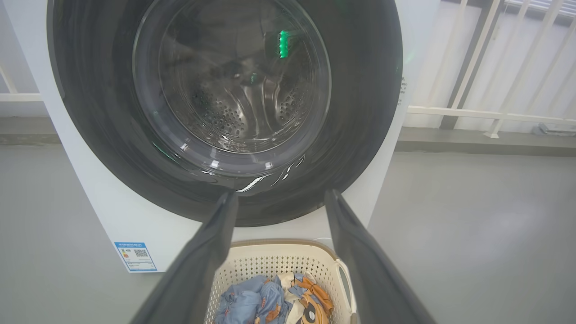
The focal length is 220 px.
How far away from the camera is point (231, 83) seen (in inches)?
14.77

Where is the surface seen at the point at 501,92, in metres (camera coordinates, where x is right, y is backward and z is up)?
(1.323, -1.321, 0.506)

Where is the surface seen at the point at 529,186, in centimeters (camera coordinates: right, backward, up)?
(123.1, -107.5, -6.5)

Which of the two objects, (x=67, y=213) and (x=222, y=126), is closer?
(x=222, y=126)

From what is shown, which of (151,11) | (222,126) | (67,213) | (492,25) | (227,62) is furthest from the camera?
(492,25)

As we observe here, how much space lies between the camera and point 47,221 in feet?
2.28

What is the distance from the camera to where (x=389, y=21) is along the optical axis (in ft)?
0.87

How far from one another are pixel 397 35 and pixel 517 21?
1546 millimetres

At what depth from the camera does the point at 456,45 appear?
1221 mm

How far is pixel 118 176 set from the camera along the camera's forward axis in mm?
367

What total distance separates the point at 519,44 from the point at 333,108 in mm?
1625

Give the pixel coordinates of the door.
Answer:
(360, 113)

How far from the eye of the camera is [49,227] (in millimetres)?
676

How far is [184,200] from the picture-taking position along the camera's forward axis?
1.315ft

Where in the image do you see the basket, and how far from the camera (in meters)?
[270, 249], 0.518 meters

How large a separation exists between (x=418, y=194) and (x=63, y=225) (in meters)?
1.33

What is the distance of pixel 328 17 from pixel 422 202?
0.88m

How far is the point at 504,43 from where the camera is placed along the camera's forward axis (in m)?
1.19

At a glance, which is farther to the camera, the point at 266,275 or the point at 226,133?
the point at 266,275
